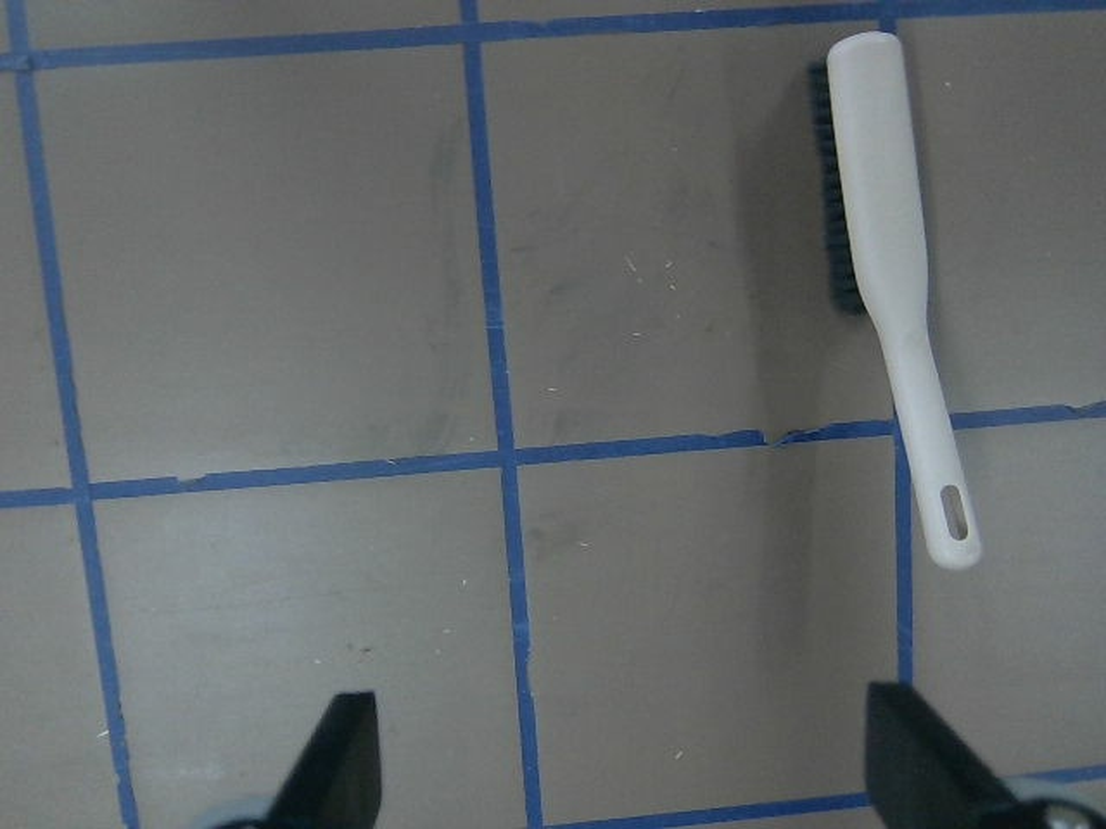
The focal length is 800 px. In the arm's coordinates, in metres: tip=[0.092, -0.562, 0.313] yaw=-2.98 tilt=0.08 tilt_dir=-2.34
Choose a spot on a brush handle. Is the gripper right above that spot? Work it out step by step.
Brush handle: pixel (873, 130)
Going straight down, the gripper lands at: (546, 487)
Error right in the picture ≈ 0.168 m
Error up in the picture ≈ 0.189 m
Picture right, in the arm's axes = (cos(yaw), sin(yaw)) = (cos(-2.98), sin(-2.98)) = (-0.987, -0.161)
Picture up, in the arm's axes = (-sin(yaw), cos(yaw)) = (0.161, -0.987)
Move = error right * picture right + error up * picture up = 0.168 * (-0.987, -0.161) + 0.189 * (0.161, -0.987) = (-0.135, -0.214) m
Goal = tip + move = (0.092, -0.562) + (-0.135, -0.214) = (-0.043, -0.776) m
Distance to move = sqrt((-0.135)^2 + (-0.214)^2) = 0.253 m
Lined up (within 0.02 m)? 0.253 >= 0.02, so no
